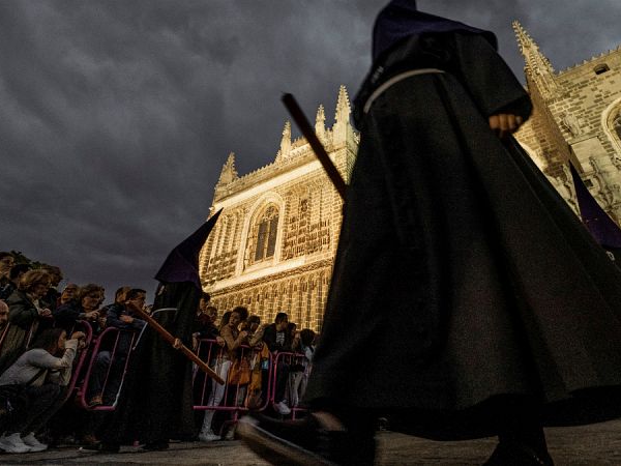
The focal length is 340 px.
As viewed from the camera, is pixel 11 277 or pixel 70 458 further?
pixel 11 277

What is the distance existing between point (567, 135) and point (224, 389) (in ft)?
49.6

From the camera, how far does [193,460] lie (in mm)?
2149

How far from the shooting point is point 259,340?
569cm

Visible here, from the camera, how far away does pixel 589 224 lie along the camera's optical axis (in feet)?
13.8

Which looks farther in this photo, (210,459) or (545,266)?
(210,459)

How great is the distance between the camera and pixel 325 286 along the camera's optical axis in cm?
1307

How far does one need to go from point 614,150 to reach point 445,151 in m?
15.6

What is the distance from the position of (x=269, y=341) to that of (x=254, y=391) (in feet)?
4.44

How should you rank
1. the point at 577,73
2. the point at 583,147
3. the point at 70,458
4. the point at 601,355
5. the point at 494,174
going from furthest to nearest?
1. the point at 577,73
2. the point at 583,147
3. the point at 70,458
4. the point at 494,174
5. the point at 601,355

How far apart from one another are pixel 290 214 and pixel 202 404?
12.5 meters

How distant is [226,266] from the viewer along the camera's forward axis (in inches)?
718

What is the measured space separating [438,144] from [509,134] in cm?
32

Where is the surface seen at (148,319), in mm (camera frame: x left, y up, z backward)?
(1636, -884, -3685)

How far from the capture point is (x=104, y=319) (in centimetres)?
445

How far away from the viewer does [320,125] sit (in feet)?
62.1

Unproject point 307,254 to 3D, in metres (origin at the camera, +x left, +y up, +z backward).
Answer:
(0.04, -0.89, -14.49)

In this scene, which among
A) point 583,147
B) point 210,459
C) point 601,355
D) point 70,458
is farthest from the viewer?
point 583,147

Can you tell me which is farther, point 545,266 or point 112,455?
point 112,455

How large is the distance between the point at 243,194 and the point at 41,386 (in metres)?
17.1

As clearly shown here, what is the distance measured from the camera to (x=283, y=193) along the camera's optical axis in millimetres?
18041

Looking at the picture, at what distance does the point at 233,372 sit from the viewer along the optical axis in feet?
17.2

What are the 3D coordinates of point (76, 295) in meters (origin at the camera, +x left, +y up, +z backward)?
(3.07, -0.83, -4.86)
